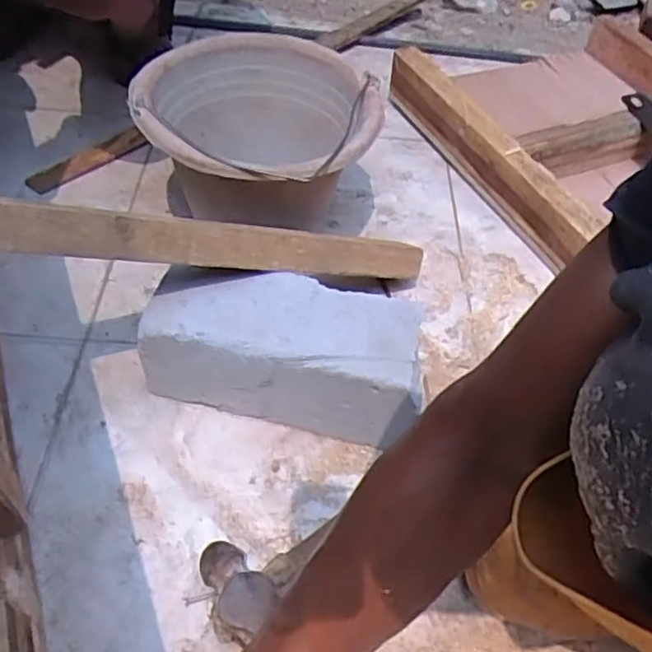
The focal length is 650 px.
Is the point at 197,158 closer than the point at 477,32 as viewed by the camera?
Yes

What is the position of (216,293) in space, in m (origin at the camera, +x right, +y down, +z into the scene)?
(-0.097, -0.029, 0.569)

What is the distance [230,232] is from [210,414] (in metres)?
0.170

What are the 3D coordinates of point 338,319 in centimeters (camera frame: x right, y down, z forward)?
(1.1, -0.5, 55.9)

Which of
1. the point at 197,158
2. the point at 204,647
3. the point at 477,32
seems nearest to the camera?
the point at 204,647

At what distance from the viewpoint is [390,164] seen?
891mm

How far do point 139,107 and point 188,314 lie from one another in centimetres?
22.6

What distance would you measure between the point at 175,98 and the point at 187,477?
0.433 m

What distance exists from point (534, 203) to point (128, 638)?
0.613 meters

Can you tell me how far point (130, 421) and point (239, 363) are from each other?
0.130 meters

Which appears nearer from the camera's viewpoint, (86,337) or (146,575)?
(146,575)

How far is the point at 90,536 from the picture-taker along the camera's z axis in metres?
0.522

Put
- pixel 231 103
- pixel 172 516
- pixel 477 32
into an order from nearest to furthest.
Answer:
1. pixel 172 516
2. pixel 231 103
3. pixel 477 32

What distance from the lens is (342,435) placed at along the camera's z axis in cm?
59.1

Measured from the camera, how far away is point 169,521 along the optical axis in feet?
1.766

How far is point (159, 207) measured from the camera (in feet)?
2.673

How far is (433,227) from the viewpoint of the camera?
81.4cm

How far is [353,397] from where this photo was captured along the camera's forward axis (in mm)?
547

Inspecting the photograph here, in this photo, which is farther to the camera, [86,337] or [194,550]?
[86,337]

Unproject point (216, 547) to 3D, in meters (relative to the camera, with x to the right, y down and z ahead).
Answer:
(-0.083, 0.169, 0.493)

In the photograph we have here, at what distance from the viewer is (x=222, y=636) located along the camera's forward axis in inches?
18.18

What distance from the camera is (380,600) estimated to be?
36.1 cm

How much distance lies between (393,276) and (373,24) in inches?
23.47
